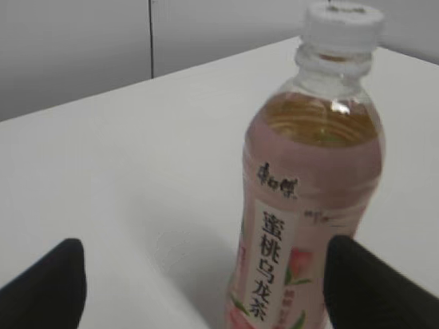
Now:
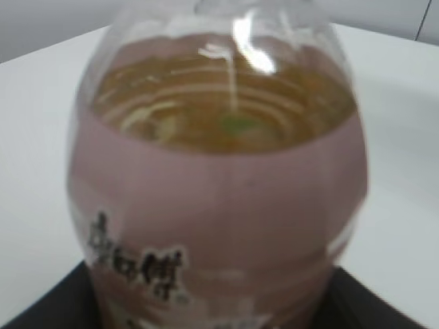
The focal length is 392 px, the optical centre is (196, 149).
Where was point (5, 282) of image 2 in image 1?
[173, 221]
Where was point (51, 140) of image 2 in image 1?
[202, 138]
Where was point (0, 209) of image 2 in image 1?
[170, 178]
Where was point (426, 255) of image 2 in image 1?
out of view
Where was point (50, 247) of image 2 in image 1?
[200, 207]
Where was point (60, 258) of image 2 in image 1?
[206, 215]
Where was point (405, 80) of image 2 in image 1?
out of view
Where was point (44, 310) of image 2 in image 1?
on the gripper
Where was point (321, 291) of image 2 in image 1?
on the gripper
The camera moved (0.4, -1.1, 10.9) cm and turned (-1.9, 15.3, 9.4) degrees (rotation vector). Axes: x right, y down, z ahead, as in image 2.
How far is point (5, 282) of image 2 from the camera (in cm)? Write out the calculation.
Same point in image 1: (173, 221)
Lens distortion: small
Without the rotation = (173, 221) rotated by (1.9, -15.3, -9.4) degrees = (76, 223)
Shift in x = 76 - 5 = 71 px
Pixels from centre = 76 - 196 = -120 px
Depth = (focal length * move right - pixels from centre * move ahead) / shift = (392 * 0.4 - (-120) * 10.9) / 71 = (156.8 - (-1308)) / 71 = 1464.8 / 71 = 20.6 cm
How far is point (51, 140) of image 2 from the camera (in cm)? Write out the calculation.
Same point in image 1: (202, 138)
Lens distortion: small
Without the rotation = (202, 138) rotated by (1.9, -15.3, -9.4) degrees = (93, 132)
Shift in x = 93 - 51 = 42 px
Pixels from centre = 93 - 196 = -103 px
Depth = (focal length * move right - pixels from centre * move ahead) / shift = (392 * 0.4 - (-103) * 10.9) / 42 = (156.8 - (-1122.7)) / 42 = 1279.5 / 42 = 30.5 cm
